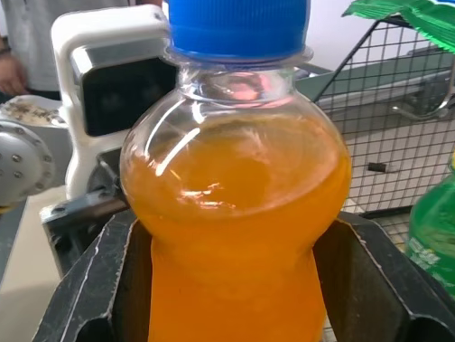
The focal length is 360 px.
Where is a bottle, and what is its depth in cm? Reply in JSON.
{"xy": [236, 166], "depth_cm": 7.2}
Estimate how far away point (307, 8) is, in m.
0.068
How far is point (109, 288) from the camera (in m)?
0.061
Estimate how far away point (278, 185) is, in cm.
7.1
